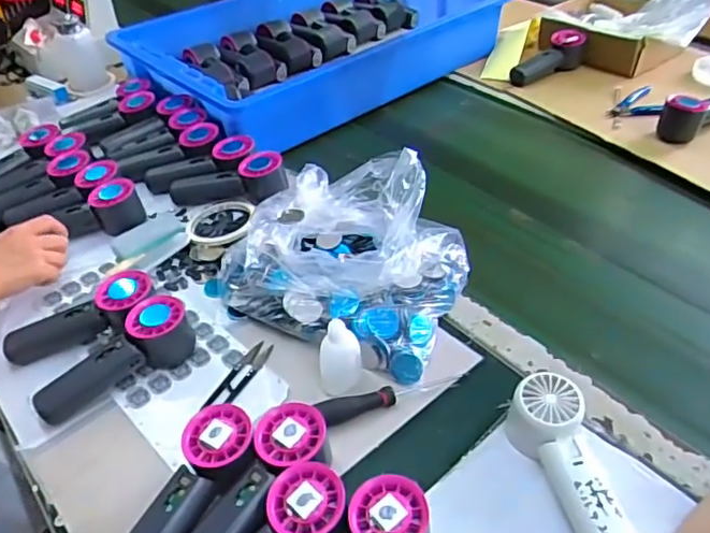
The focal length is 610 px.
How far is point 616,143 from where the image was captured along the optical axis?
2.974 ft

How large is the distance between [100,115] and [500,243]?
668 millimetres

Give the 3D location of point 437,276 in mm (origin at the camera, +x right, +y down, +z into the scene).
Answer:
(86, 11, 631)

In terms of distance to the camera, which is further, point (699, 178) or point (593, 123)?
point (593, 123)

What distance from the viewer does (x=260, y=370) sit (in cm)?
60.3

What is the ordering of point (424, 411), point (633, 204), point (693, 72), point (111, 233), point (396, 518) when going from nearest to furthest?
point (396, 518) → point (424, 411) → point (111, 233) → point (633, 204) → point (693, 72)

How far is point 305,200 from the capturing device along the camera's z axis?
2.278 ft

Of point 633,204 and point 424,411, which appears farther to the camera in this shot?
point 633,204

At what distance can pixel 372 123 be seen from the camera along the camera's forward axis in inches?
39.07

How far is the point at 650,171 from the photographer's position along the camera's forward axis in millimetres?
911

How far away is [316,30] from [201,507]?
3.249 ft

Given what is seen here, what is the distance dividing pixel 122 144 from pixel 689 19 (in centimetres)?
95.4

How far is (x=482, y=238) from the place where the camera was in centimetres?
78.0

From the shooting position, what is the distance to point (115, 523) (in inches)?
20.02

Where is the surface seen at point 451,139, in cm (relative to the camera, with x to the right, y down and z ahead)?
(14.1, -18.6, 88.6)

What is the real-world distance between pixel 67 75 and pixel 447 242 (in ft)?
2.87

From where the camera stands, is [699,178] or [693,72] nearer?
[699,178]

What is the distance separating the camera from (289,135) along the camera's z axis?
0.92 m

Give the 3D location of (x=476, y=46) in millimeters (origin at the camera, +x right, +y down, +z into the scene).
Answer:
(228, -413, 1140)

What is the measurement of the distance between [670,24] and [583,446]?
0.88 metres

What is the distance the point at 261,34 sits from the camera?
1.20 metres

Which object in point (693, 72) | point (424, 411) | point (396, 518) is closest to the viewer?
point (396, 518)

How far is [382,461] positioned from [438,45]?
0.81 meters
